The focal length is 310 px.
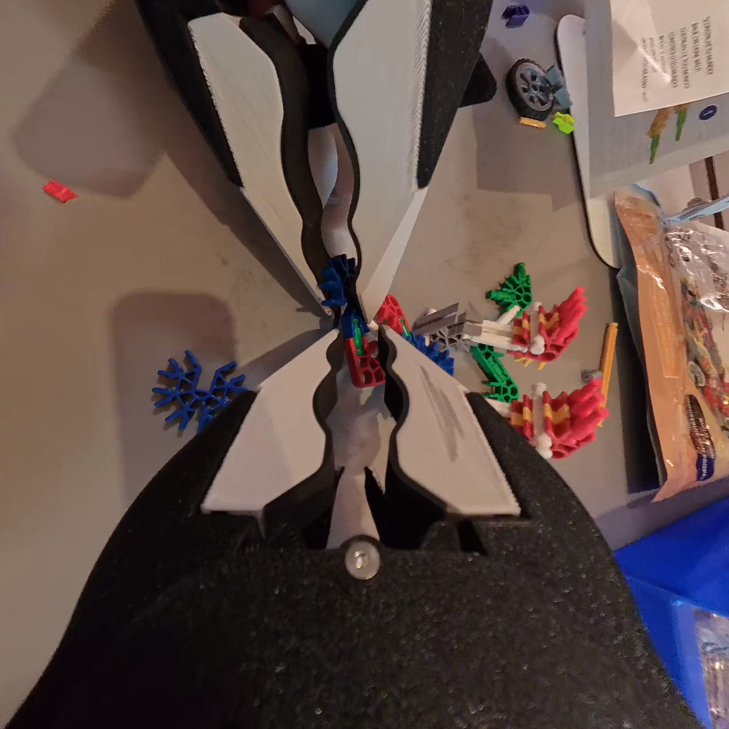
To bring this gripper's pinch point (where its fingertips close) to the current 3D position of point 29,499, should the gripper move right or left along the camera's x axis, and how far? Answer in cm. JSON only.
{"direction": "left", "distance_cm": 13.1}

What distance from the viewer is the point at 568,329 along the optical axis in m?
0.141

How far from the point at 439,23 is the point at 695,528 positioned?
0.359 m

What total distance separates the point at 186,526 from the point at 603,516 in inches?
11.19

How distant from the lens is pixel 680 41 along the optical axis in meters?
0.135

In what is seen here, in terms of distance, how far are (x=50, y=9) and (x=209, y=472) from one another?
221 mm

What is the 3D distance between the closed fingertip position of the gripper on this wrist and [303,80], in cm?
9.5

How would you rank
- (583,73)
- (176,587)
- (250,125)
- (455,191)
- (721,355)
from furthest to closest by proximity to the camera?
(721,355) → (583,73) → (455,191) → (250,125) → (176,587)

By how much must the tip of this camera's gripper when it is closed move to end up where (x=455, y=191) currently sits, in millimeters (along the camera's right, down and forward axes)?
(62, -104, 57)

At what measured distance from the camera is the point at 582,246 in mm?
250

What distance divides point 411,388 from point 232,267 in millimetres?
114

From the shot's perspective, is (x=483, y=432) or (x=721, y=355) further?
(x=721, y=355)

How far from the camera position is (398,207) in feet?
0.331

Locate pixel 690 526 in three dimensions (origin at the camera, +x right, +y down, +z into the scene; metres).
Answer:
(0.259, 0.129, 0.243)

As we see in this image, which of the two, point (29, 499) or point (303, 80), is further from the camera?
point (29, 499)

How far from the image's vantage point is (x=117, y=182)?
0.459 feet

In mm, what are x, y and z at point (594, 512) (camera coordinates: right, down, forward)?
(170, 109, 226)

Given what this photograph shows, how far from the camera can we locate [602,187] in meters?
0.210

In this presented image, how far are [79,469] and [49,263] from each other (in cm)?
8.7

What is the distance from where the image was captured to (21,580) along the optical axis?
0.381 ft

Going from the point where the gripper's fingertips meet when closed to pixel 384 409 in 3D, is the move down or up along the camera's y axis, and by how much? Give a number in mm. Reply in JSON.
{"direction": "down", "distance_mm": 41}

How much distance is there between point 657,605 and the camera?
0.576ft

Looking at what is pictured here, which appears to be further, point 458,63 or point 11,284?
point 11,284

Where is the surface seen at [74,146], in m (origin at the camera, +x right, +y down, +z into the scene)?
(-0.128, -0.096, 0.135)

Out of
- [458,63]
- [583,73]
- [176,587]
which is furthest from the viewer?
[583,73]

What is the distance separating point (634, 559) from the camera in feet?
0.689

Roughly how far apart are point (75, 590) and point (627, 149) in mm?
376
